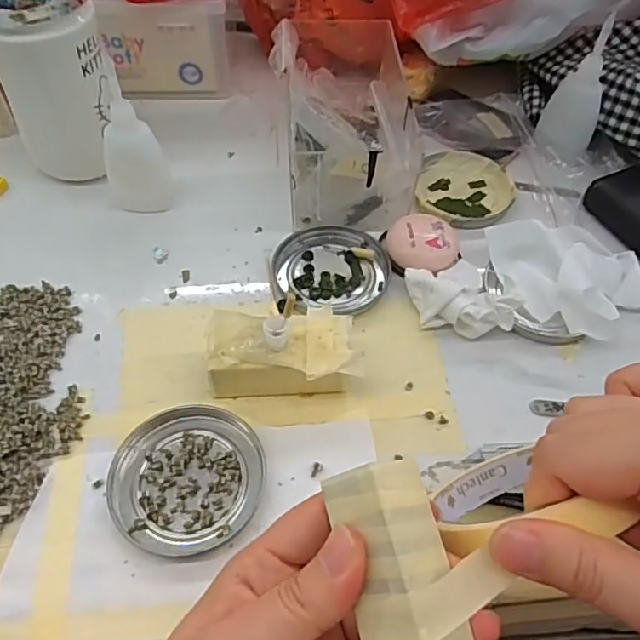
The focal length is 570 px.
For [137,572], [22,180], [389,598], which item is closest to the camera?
[389,598]

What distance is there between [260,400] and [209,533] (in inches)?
3.09

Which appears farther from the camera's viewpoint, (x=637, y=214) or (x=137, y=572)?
(x=637, y=214)

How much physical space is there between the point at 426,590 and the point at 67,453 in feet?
0.727

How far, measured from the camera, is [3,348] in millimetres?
346

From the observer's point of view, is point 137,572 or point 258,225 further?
point 258,225

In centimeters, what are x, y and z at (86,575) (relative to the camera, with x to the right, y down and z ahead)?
(-11.2, 12.3, 27.2)

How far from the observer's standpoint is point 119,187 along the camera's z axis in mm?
414

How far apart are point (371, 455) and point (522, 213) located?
9.50 inches

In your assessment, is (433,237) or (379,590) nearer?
(379,590)

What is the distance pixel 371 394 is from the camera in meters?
0.337

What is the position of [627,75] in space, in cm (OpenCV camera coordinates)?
(23.1, -18.4, 42.7)

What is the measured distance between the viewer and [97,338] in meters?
0.358

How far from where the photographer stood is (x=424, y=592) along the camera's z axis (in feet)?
0.550

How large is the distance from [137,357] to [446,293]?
196 mm

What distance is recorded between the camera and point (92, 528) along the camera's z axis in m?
0.286

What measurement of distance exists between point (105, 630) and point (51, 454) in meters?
0.098

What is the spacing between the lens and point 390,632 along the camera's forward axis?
0.556ft

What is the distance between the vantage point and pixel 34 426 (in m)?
0.316

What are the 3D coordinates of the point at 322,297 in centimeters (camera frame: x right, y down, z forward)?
(0.2, -1.5, 38.1)

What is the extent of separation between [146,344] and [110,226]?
0.112 m

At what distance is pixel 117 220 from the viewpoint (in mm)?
421

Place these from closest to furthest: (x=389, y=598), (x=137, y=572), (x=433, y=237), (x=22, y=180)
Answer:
(x=389, y=598), (x=137, y=572), (x=433, y=237), (x=22, y=180)
